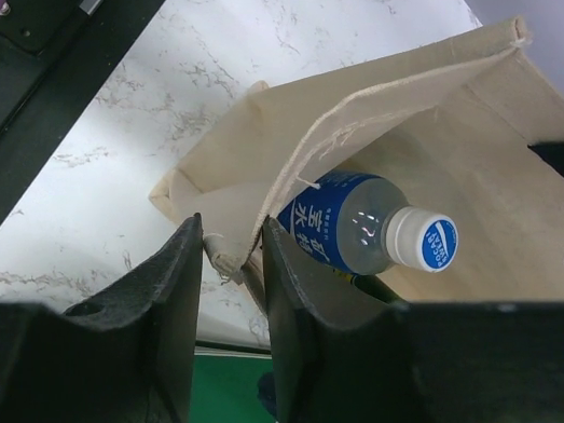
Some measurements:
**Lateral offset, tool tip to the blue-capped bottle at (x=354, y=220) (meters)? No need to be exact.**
Right: 0.07 m.

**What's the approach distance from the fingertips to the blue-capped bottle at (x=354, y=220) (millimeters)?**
47 mm.

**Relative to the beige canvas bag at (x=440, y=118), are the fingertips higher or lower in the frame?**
Lower.

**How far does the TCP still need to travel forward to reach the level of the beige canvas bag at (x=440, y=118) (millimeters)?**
108 mm.

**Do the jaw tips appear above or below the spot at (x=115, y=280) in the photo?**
Above.

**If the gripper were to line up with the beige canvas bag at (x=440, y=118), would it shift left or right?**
Right.

